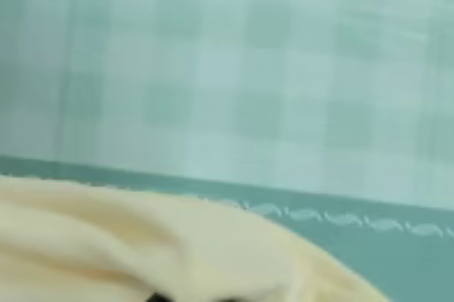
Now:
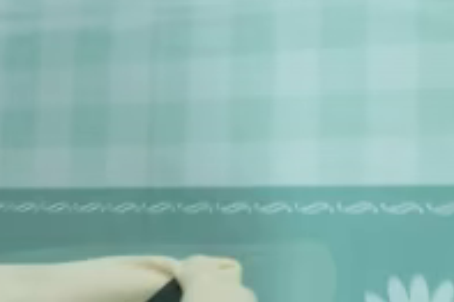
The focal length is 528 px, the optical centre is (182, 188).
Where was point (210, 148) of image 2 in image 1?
[126, 129]
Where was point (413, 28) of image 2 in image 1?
[337, 40]
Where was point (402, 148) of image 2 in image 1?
[310, 156]
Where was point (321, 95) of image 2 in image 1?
[243, 92]
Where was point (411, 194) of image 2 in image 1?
[312, 201]
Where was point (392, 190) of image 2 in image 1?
[297, 195]
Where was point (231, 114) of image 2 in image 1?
[151, 96]
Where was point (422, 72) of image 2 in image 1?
[339, 85]
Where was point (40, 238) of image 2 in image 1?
out of view
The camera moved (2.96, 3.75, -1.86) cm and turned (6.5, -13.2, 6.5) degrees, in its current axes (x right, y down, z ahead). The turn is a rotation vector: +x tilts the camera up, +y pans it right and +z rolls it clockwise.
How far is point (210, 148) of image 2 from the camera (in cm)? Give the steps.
Match in image 1: (126, 129)
Lens distortion: small
With the camera's turn undone = (126, 129) rotated by (-6.5, 13.2, -6.5) degrees = (245, 189)
Shift in y = 189 − 148 = 41 px
Pixels from centre = 189 − 188 = 1 px
Depth = (focal length × move down − pixels from centre × move ahead) / shift = (528 × 3.75 − 1 × (-1.86)) / 41 = (1980 − (-1.86)) / 41 = 1981.86 / 41 = 48.3 cm
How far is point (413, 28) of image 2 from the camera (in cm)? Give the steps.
Match in image 1: (337, 40)
Lens distortion: small
With the camera's turn undone = (337, 40) rotated by (-6.5, 13.2, -6.5) degrees = (458, 67)
Shift in x = 458 − 413 = 45 px
Pixels from centre = 458 − 182 = 276 px
Depth = (focal length × move right − pixels from centre × move ahead) / shift = (528 × 2.96 − 276 × (-1.86)) / 45 = (1562.88 − (-513.36)) / 45 = 2076.24 / 45 = 46.1 cm
